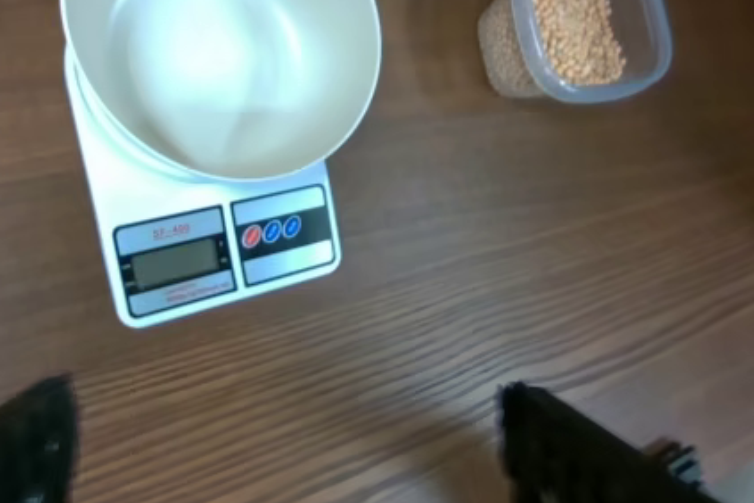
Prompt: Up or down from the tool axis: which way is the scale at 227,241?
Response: down

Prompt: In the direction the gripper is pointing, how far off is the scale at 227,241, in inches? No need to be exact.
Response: 10 in

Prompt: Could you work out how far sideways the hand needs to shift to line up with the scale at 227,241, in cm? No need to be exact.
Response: 5 cm left

